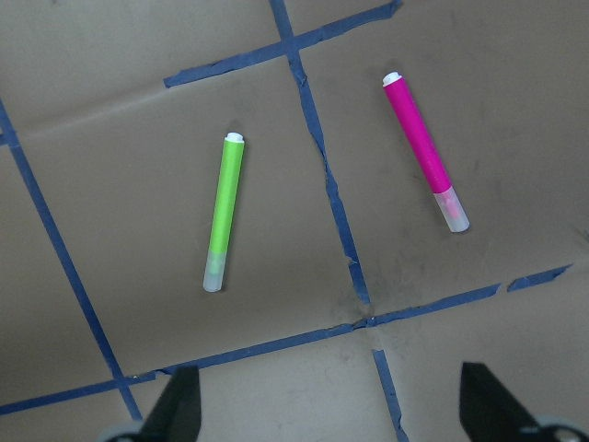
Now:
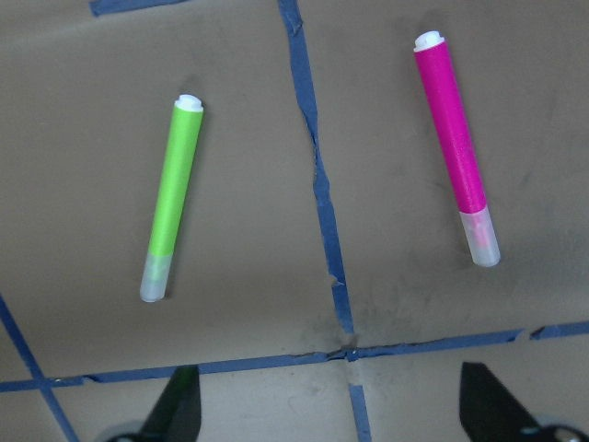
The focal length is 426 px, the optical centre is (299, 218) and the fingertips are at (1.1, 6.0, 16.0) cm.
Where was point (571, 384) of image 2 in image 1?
[549, 327]
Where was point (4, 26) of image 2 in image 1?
[103, 101]
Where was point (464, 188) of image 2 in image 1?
[433, 175]
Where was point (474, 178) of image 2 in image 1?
[439, 167]
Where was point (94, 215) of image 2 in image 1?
[166, 230]
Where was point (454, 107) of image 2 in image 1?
[415, 119]
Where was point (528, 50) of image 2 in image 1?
[459, 77]
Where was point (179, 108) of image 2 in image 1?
[228, 141]
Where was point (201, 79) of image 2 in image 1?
[241, 122]
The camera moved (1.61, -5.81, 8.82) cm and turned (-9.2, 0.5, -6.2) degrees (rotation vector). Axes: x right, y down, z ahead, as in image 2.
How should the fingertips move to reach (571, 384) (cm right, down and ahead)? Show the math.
In image 1: (549, 327)
Lens distortion: small
Without the rotation = (549, 327) rotated by (9.2, -0.5, 6.2) degrees = (527, 281)
Shift in y = 281 - 384 = -103 px
Pixels from centre = 281 - 218 = 63 px
Depth = (focal length · move down - pixels from centre · move ahead) / shift = (426 · (-5.81) - 63 · 8.82) / (-103) = (-2475.06 - 555.66) / (-103) = -3030.72 / (-103) = 29.4 cm
Right of the camera ≈ 18.9 cm
Down from the camera ≈ 11.6 cm
Offset = (right, down, depth) - fingertips = (18.9, 11.6, 29.4) - (1.1, 6.0, 16.0) = (17.8, 5.6, 13.4) cm
Between the fingers? no
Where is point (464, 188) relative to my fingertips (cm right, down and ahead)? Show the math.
In image 1: (433, 175)
Lens distortion: small
Without the rotation = (433, 175) rotated by (9.2, -0.5, 6.2) degrees = (440, 120)
Shift in y = 120 - 188 = -68 px
Pixels from centre = 120 - 218 = -98 px
Depth = (focal length · move down - pixels from centre · move ahead) / shift = (426 · (-5.81) - (-98) · 8.82) / (-68) = (-2475.06 - (-864.36)) / (-68) = -1610.7 / (-68) = 23.7 cm
Right of the camera = (x - centre x) · depth / focal length = (464 - 299) · 23.7 / 426 = 9.2 cm
Down from the camera = (y - centre y) · depth / focal length = (188 - 218) · 23.7 / 426 = -1.7 cm
Offset = (right, down, depth) - fingertips = (9.2, -1.7, 23.7) - (1.1, 6.0, 16.0) = (8.1, -7.7, 7.7) cm
Between the fingers? no
